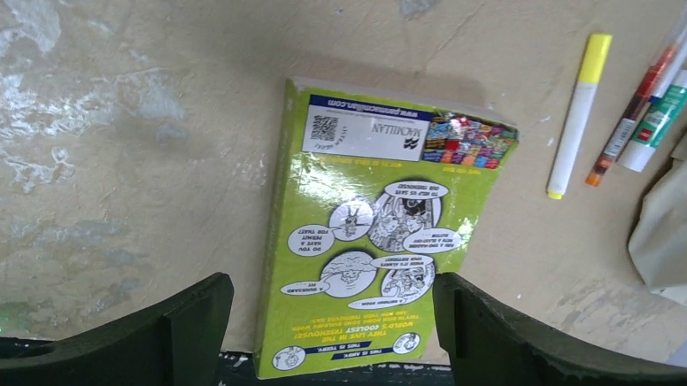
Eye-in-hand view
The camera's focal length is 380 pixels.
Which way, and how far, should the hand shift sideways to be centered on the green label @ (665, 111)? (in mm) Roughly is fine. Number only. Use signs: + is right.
250
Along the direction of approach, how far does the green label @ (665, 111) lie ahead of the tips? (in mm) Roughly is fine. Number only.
179
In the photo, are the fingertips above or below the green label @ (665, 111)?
below
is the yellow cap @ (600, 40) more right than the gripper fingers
yep
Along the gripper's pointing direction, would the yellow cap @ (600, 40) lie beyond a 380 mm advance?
nope
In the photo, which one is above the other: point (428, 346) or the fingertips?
the fingertips
